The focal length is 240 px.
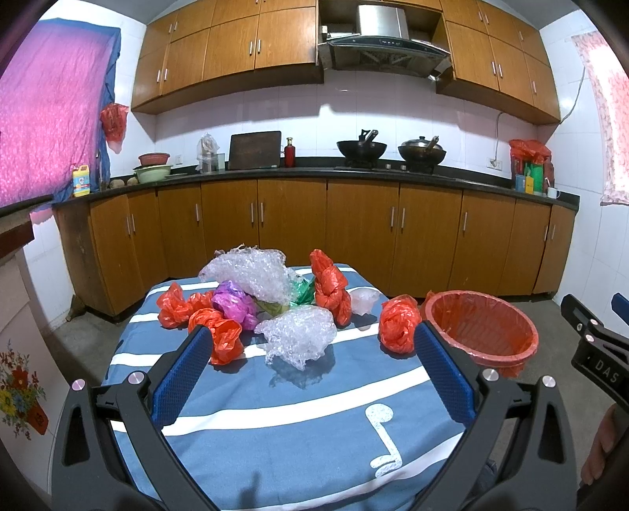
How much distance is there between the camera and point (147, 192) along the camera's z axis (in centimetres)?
126.0

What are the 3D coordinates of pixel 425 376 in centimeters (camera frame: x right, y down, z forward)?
(16.0, 17.4, 28.9)

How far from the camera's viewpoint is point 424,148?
1.23 m

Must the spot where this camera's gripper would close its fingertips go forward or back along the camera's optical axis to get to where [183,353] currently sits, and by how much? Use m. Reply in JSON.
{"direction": "back", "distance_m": 0.051}

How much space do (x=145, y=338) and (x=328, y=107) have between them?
5.871ft

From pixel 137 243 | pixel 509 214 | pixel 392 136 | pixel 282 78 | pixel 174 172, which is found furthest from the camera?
pixel 174 172

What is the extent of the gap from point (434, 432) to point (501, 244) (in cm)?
142.0

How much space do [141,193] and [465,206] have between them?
192.4 centimetres

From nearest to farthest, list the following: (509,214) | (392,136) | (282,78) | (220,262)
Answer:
1. (220,262)
2. (509,214)
3. (282,78)
4. (392,136)

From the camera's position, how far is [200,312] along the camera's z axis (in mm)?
347

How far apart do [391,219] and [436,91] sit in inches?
47.97

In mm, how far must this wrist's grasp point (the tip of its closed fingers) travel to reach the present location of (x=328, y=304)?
269

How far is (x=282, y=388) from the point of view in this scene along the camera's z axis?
0.28m

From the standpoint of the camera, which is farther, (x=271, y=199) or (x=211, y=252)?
(x=211, y=252)

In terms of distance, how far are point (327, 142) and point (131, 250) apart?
4.985 feet

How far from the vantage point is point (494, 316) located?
0.48 m

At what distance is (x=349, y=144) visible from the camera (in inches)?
50.64

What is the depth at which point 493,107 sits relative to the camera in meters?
1.29

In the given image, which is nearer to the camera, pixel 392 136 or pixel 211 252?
pixel 211 252

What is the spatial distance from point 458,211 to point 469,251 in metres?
0.26

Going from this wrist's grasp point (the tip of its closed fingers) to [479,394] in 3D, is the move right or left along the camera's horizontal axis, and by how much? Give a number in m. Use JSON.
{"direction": "right", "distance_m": 0.053}

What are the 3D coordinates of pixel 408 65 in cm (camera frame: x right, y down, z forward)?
(66.7, -133.8, 122.4)

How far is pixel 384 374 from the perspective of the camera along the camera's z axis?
30.4 centimetres

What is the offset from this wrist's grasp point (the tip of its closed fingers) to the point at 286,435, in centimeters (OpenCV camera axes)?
(-3.0, 16.4, 8.3)

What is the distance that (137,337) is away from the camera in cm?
34.1

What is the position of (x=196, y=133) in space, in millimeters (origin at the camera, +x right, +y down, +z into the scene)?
(-1014, -1056, 1727)

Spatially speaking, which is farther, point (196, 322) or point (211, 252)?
point (211, 252)
